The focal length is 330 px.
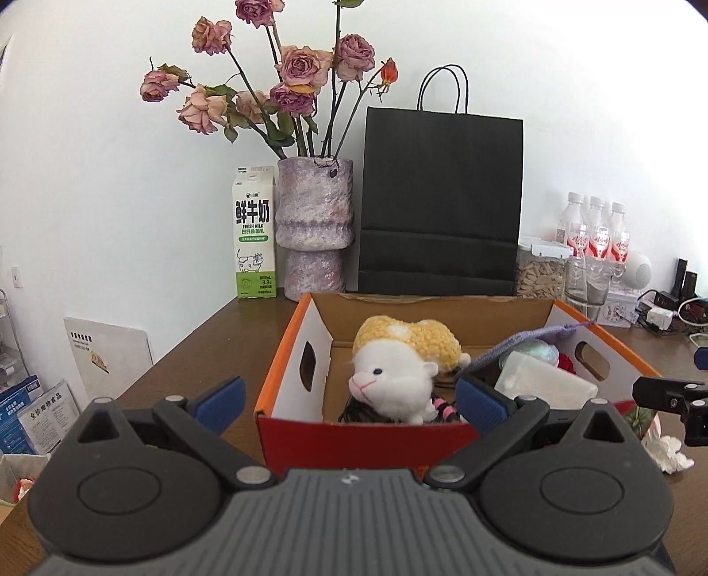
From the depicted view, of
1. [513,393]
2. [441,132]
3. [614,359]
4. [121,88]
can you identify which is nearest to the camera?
[513,393]

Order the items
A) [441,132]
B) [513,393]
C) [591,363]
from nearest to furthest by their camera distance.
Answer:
[513,393] < [591,363] < [441,132]

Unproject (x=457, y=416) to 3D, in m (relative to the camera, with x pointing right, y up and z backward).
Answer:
(0.084, -0.095, -0.242)

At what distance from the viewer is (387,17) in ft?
1.523

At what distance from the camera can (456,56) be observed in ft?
1.567

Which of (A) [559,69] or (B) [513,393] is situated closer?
(B) [513,393]

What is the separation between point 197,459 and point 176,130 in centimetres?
73.7

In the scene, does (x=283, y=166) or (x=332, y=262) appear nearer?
(x=283, y=166)

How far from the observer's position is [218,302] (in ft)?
2.274

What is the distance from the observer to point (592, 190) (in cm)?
51.8

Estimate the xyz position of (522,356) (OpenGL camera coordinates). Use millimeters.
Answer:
(140, -48, -241)

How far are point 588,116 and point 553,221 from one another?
24.9 centimetres

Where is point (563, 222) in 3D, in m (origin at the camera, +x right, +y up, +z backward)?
(0.399, 0.139, -0.517)

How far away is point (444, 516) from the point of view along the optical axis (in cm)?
4.6

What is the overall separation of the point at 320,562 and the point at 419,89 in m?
0.643

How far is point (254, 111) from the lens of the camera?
469 millimetres

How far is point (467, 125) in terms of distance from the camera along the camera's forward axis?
0.435 meters

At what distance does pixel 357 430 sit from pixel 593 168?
681 mm

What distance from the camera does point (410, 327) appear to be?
0.961 ft

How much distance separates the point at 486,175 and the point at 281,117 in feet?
1.055

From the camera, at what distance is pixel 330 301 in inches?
15.16

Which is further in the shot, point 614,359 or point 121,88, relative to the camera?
point 121,88

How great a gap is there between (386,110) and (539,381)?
43.1 centimetres
